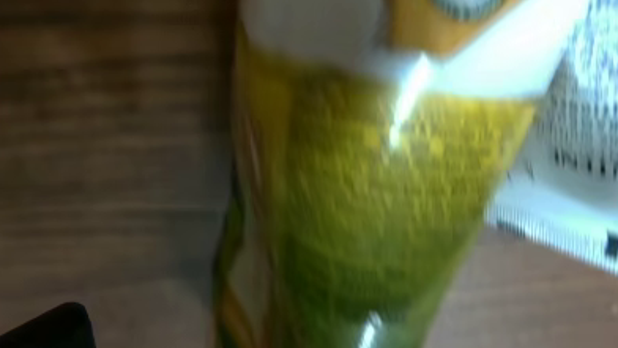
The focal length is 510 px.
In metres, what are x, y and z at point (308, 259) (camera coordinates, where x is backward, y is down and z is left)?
(-0.072, 0.012, 0.000)

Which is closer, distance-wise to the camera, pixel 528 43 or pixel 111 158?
pixel 528 43

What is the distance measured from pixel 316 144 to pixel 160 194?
86 mm

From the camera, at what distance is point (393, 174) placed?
6.3 centimetres

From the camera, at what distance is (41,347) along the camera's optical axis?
0.086 meters

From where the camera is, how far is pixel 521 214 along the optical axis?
11.9 cm

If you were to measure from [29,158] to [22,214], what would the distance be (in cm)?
1.8

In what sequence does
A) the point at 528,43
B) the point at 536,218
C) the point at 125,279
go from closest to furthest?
the point at 528,43 < the point at 536,218 < the point at 125,279

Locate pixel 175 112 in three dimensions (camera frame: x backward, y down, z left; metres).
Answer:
(-0.127, -0.015, 0.032)

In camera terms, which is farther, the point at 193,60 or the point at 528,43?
the point at 193,60

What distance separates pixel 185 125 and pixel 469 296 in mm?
103

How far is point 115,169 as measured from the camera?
0.442 feet

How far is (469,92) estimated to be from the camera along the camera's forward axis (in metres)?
0.059

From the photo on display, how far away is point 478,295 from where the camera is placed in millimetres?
163

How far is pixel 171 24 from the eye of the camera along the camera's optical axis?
11.5cm

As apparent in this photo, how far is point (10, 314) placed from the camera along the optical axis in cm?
16.1

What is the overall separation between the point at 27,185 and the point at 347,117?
0.108m

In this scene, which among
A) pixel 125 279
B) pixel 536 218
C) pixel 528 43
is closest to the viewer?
pixel 528 43

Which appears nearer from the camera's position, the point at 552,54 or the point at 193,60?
the point at 552,54

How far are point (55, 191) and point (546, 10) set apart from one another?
0.412ft

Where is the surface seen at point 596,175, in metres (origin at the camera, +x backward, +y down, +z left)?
(-0.091, 0.000, -0.054)

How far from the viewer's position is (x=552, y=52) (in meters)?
0.062
